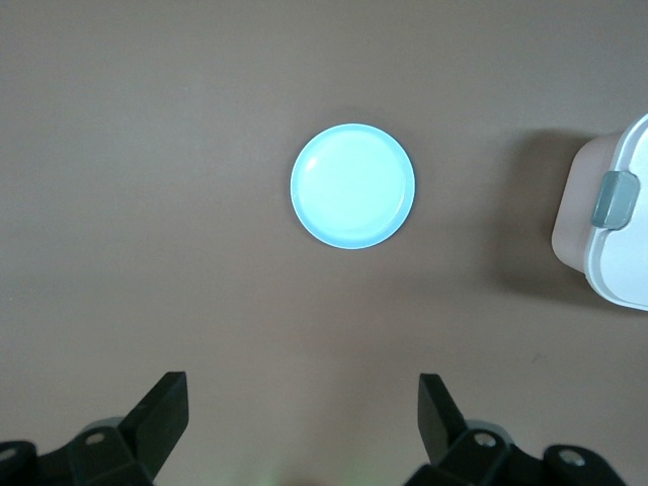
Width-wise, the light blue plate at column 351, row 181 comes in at 7 inches.
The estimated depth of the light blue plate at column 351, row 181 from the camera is 23 inches.
